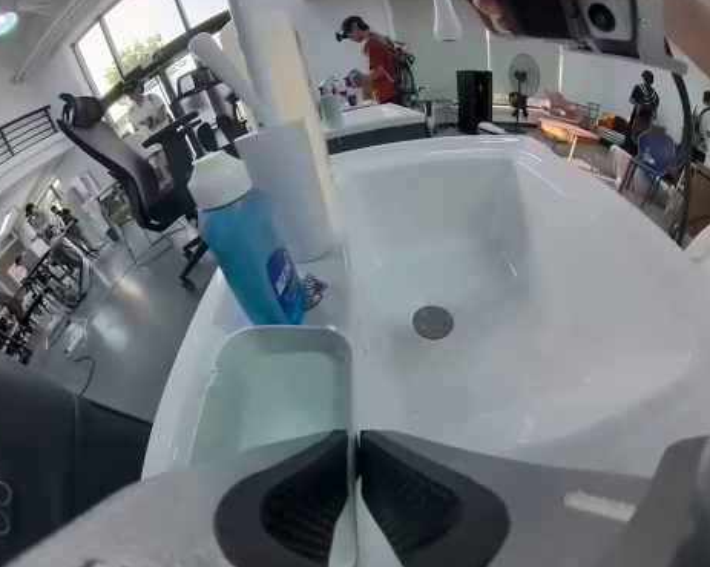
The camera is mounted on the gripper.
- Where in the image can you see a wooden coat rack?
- The camera can't see the wooden coat rack from here.
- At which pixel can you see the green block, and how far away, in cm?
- The camera can't see the green block from here.
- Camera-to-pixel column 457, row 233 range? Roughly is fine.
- 40 cm.
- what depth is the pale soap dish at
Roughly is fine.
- 12 cm.
